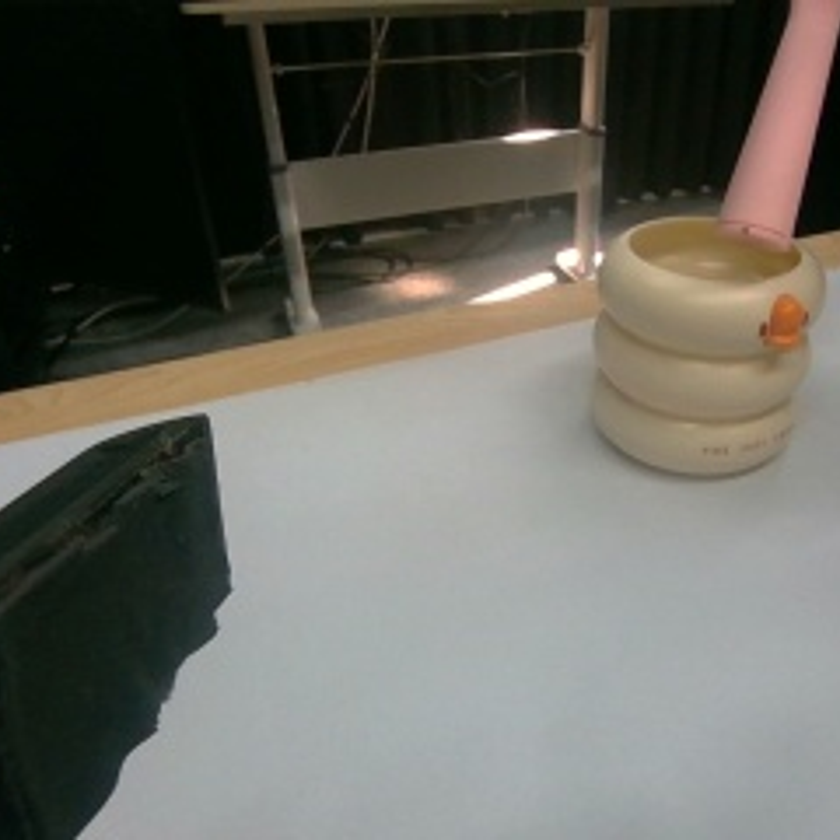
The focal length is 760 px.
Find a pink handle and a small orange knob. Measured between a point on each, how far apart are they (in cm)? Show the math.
Pink handle: at (785, 113), depth ≈ 30.0 cm
Small orange knob: at (785, 320), depth ≈ 30.6 cm
Difference across the image ≈ 8.1 cm
Depth difference = 30.6 − 30.0 = 0.6 cm
Distance = √(difference across the image² + depth difference²) = √(8.1² + 0.6²) = 8.1 cm
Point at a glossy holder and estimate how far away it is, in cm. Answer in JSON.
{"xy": [705, 351], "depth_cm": 31.9}
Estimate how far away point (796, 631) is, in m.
0.284
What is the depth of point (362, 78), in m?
1.857
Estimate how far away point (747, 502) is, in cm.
34.6
